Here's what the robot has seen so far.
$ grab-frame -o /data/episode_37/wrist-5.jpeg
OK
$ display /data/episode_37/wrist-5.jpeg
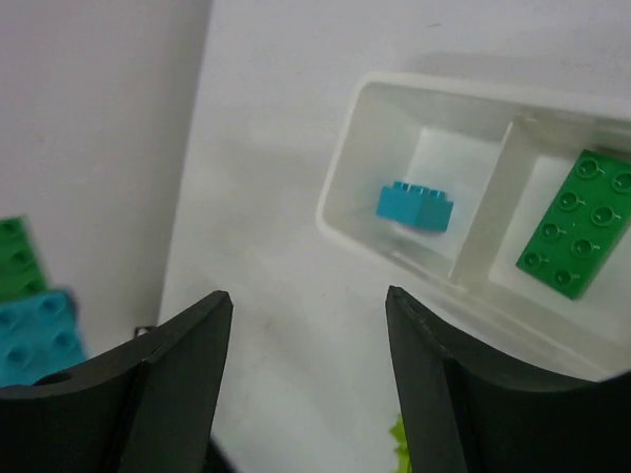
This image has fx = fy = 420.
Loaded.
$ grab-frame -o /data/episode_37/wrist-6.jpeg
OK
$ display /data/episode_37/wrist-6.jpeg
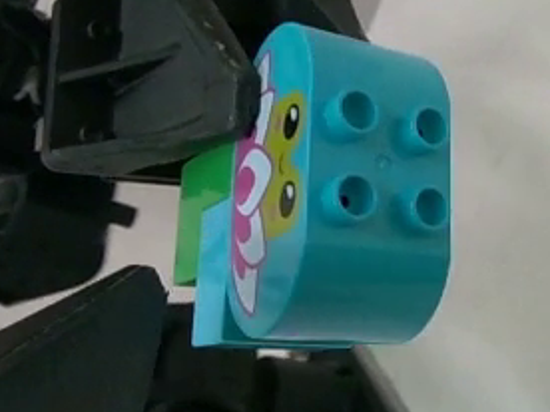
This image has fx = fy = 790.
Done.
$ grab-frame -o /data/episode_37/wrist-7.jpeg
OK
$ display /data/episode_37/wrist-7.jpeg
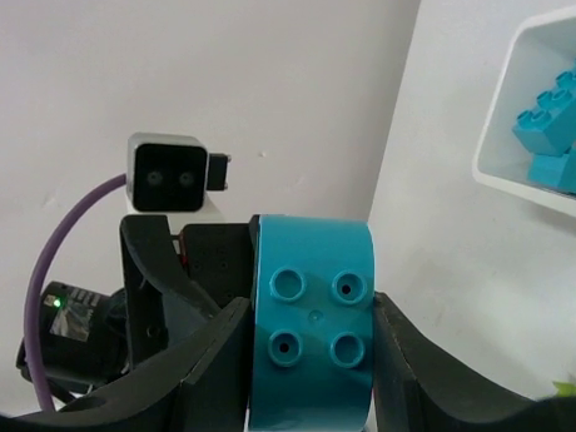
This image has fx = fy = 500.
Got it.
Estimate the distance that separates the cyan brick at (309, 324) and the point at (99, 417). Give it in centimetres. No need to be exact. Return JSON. {"estimate_cm": 7}
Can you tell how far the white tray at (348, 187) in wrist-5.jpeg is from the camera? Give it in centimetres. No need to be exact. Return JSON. {"estimate_cm": 26}
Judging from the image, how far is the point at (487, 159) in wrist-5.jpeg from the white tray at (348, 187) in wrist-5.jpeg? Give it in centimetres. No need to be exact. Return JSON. {"estimate_cm": 8}
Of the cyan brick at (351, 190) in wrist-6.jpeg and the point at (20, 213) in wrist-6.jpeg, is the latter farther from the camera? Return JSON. {"estimate": true}
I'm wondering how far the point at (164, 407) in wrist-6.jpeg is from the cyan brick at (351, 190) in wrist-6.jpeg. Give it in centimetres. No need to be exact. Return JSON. {"estimate_cm": 35}
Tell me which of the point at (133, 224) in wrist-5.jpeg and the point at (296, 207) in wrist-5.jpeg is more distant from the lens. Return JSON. {"estimate": "point at (133, 224) in wrist-5.jpeg"}
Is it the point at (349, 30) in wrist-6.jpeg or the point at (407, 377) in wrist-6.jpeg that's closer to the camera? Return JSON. {"estimate": "point at (349, 30) in wrist-6.jpeg"}
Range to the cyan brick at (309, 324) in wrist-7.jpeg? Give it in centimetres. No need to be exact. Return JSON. {"estimate_cm": 13}
